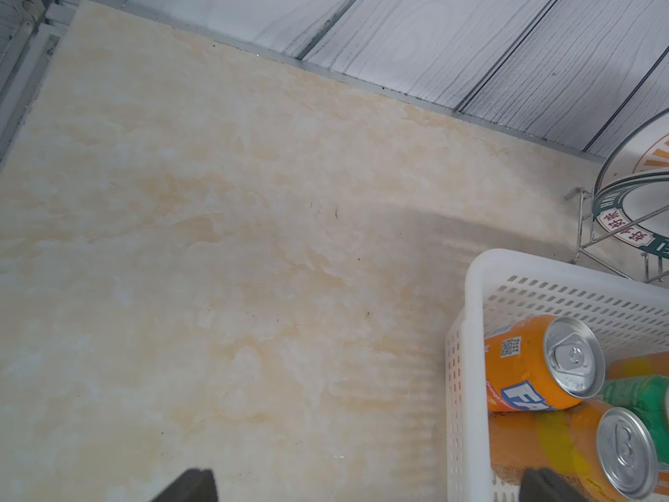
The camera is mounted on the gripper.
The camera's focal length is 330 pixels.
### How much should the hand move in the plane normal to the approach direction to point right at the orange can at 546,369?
126 mm right, 58 mm down.

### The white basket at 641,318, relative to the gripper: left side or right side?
Right.

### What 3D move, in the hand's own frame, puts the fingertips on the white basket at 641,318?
280 mm right, 86 mm down, 213 mm forward.

